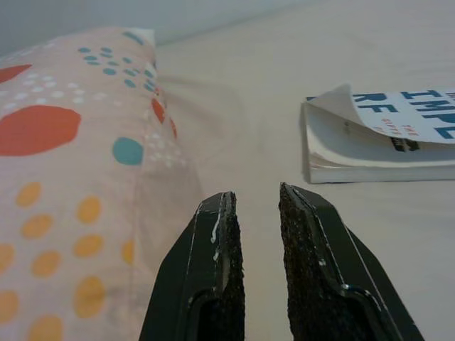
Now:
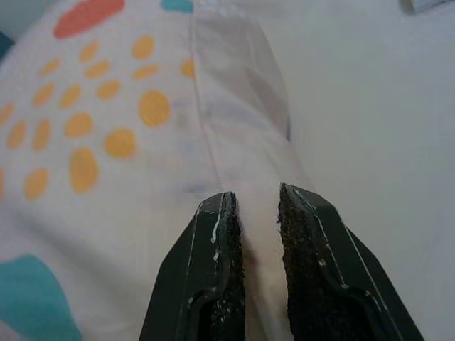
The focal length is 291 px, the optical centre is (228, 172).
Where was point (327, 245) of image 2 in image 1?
on the gripper
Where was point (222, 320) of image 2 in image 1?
on the gripper
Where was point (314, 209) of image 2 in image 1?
on the gripper
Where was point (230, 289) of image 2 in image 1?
on the gripper
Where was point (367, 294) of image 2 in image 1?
on the gripper
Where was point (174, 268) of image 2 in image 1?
on the gripper
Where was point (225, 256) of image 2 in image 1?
on the gripper
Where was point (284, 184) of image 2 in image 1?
on the gripper
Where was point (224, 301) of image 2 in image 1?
on the gripper
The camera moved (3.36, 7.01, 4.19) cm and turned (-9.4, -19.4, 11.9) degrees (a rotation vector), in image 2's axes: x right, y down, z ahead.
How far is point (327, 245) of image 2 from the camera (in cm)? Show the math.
Match in image 1: it moves with the camera, so can't triangulate
Depth by eye ≈ 6.9 cm
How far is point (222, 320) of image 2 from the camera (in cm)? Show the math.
Match in image 1: it moves with the camera, so can't triangulate
Depth by eye ≈ 6.4 cm
